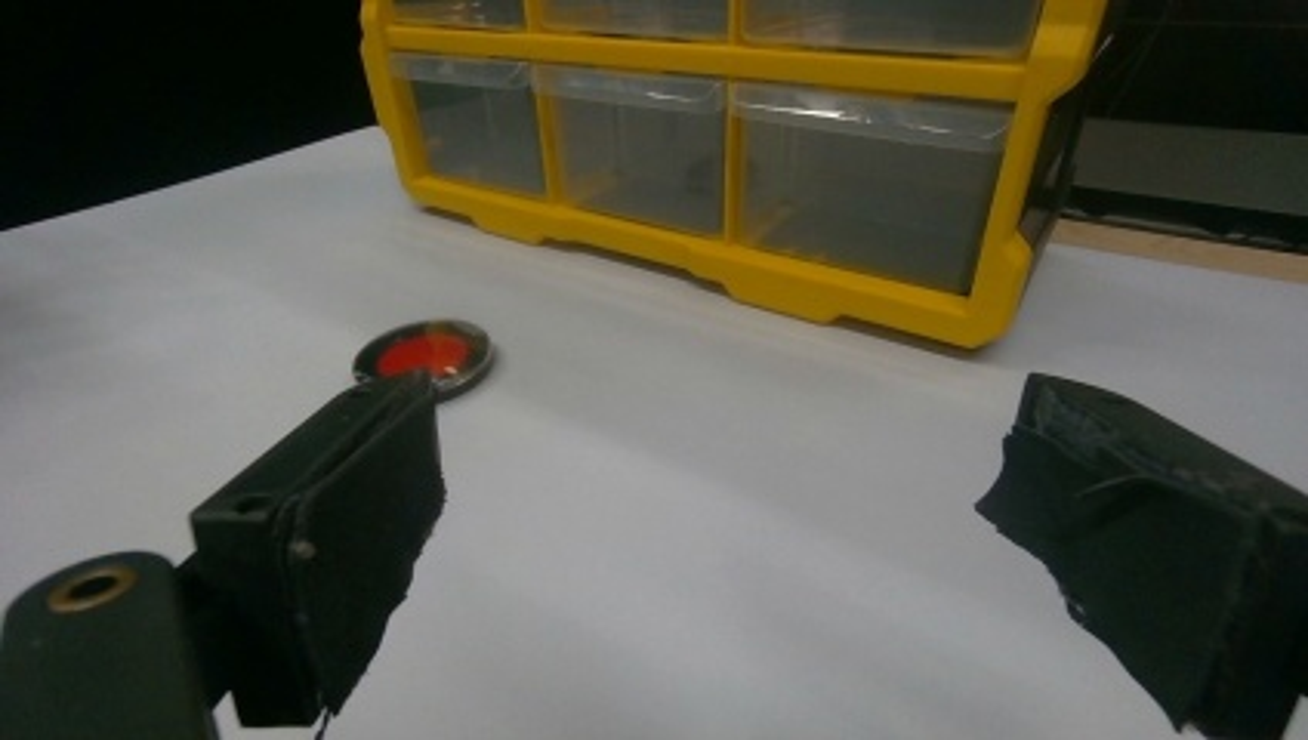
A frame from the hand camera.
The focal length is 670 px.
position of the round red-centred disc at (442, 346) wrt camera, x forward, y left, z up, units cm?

(30.8, 9.7, 1.0)

